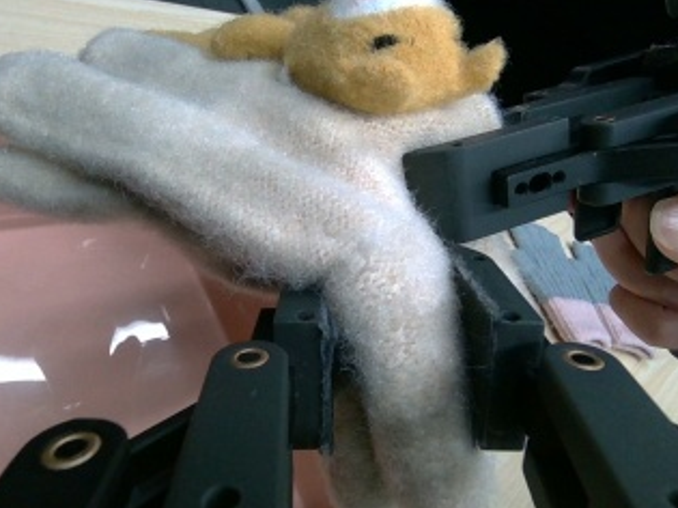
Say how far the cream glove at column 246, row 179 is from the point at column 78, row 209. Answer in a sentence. The vector from the cream glove at column 246, row 179 to the point at column 78, row 209 has a length of 0.037 m.
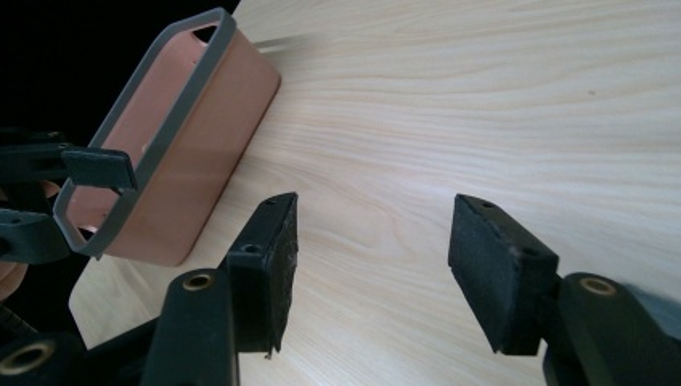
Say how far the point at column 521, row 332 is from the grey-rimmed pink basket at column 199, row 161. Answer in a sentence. The vector from the point at column 521, row 332 to the grey-rimmed pink basket at column 199, row 161 has a length of 0.327 m.
